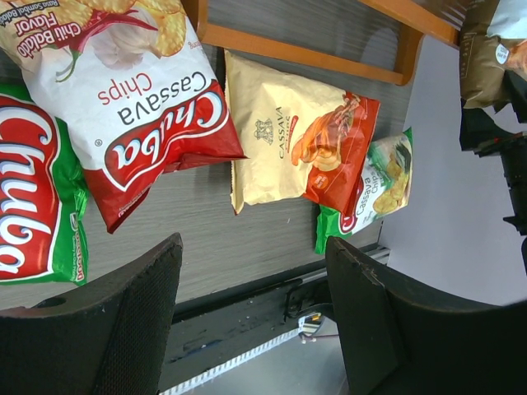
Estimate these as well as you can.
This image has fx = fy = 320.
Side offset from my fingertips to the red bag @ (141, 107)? 0.092 metres left
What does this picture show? Several snack bags, some red and white and others green, lie on a grey wood-grain surface beside a wooden frame, with dark gripper fingers at the bottom edge and another dark gripper holding a bag at the upper right.
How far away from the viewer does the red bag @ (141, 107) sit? ~0.251 metres
